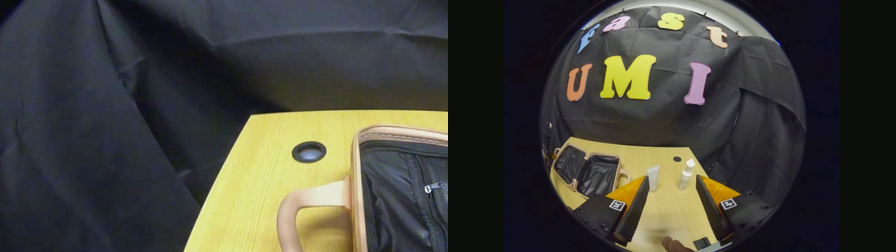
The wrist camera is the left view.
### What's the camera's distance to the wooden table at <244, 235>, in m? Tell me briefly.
From the lens, the wooden table at <244, 235> is about 0.226m away.

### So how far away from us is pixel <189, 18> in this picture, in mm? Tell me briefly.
Along the camera's viewing axis, pixel <189, 18> is 394mm out.

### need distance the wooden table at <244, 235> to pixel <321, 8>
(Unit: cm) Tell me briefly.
Straight-line distance, the wooden table at <244, 235> to pixel <321, 8>: 36.9cm.

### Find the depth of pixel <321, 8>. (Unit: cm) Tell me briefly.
In camera coordinates, pixel <321, 8> has a depth of 31.3cm.

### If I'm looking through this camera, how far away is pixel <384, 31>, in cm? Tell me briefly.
The estimated depth of pixel <384, 31> from the camera is 28.7cm.

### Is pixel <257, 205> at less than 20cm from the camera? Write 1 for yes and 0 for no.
0

